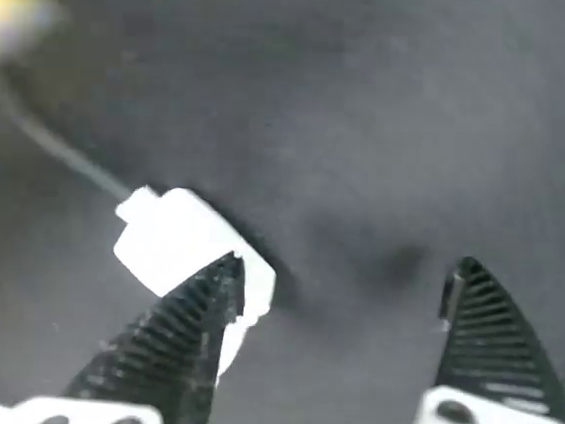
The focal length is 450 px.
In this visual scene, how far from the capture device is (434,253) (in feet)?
0.501

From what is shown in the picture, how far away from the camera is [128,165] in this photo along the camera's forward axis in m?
0.145

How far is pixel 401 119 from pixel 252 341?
0.110 meters

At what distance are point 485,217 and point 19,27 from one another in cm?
14.7

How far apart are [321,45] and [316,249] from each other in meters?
0.069

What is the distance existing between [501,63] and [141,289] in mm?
144

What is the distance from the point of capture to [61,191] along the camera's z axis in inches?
6.02

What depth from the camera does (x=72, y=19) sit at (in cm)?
12.0

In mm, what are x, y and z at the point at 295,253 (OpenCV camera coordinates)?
(5, 15, 159)

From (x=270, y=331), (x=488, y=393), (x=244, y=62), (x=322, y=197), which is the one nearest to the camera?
(x=488, y=393)

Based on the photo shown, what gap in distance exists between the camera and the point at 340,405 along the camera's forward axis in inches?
8.15

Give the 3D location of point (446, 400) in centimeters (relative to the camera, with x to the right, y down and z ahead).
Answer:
(2.7, 3.2, 7.7)

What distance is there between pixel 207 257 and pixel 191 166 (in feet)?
0.098

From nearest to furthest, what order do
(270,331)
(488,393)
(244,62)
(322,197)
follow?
(488,393)
(244,62)
(322,197)
(270,331)

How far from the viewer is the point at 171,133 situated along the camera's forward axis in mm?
136

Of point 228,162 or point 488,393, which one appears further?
point 228,162

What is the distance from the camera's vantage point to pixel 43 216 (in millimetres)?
160

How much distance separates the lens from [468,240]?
0.148 metres

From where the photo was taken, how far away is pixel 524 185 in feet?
0.443

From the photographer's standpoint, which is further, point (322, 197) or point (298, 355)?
point (298, 355)

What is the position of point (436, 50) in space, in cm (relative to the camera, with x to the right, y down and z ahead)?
(3.9, -4.1, 11.6)

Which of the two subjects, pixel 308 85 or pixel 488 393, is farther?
pixel 308 85

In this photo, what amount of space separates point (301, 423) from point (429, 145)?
0.501ft
